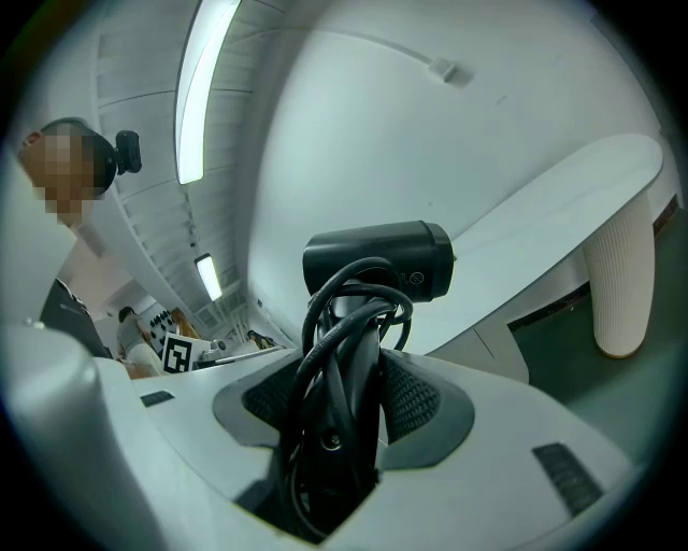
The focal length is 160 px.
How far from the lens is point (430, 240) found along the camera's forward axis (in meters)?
0.121

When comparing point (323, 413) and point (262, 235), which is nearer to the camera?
point (323, 413)

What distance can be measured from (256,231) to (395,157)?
1.638 meters

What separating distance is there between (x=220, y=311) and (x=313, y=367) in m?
4.012

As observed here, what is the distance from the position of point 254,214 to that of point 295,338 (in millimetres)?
2397

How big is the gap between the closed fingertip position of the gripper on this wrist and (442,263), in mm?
106

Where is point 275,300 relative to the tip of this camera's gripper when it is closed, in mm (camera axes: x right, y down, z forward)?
(-1098, 403, 2365)

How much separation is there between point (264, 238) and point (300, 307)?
0.974m

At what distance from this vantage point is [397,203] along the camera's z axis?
0.807 m

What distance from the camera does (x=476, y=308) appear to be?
313 millimetres

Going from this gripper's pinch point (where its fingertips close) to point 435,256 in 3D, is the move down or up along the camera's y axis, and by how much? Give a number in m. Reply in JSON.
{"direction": "up", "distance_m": 0.066}

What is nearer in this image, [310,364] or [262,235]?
[310,364]

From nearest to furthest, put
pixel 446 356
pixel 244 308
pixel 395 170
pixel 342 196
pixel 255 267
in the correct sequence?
pixel 446 356
pixel 395 170
pixel 342 196
pixel 255 267
pixel 244 308

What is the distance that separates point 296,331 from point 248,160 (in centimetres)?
260.4

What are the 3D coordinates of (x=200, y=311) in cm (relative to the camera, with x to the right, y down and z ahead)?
(-270.5, 73.6, 241.6)

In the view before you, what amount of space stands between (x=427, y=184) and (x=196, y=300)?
3.457 meters

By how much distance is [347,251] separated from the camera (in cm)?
12.9

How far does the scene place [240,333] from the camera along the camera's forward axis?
14.038ft

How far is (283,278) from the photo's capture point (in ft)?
6.280

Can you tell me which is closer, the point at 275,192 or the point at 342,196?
the point at 342,196

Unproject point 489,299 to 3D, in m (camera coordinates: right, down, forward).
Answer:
(0.329, 0.062, 0.294)

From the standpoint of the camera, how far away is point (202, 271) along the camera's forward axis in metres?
1.613

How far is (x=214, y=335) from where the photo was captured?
342.2cm

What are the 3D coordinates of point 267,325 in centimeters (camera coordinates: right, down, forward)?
(-191.0, 131.1, 368.1)

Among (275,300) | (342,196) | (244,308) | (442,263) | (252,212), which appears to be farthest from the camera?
(244,308)

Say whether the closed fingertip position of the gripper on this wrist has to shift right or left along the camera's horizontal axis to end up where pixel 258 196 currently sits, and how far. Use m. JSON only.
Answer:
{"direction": "left", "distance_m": 0.830}

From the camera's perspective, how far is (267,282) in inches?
89.32
